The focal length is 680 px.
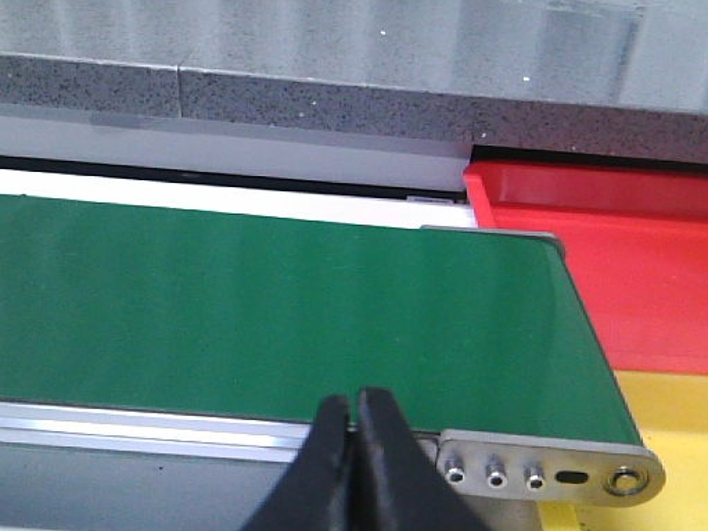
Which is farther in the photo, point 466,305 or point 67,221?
point 67,221

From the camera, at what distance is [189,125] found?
1.733 ft

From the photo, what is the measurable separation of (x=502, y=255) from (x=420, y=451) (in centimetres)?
26.9

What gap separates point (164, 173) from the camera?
55.2 centimetres

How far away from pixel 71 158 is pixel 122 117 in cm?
6.1

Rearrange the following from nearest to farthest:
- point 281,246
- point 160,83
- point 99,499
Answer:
point 99,499 < point 281,246 < point 160,83

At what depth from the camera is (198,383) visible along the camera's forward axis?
0.841ft

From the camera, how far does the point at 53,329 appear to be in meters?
0.276

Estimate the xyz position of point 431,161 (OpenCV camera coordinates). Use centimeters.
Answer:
(6.1, -8.2, 53.7)

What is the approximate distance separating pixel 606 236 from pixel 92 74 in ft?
1.301

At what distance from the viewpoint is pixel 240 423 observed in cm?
24.3

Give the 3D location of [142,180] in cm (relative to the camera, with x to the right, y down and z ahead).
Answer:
(-17.0, -6.8, 54.7)

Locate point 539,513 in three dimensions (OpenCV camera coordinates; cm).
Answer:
(7.2, 9.6, 26.8)

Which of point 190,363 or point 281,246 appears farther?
point 281,246

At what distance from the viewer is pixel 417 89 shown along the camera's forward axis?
494mm

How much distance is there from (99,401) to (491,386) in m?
0.146

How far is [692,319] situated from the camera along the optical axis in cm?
43.1

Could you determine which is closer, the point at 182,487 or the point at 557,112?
the point at 182,487

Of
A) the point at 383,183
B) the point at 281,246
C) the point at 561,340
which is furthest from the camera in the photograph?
the point at 383,183

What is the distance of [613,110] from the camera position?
0.494 meters

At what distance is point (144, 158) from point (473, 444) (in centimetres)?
39.9

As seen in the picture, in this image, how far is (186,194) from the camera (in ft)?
1.744

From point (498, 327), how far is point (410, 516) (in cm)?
23.0
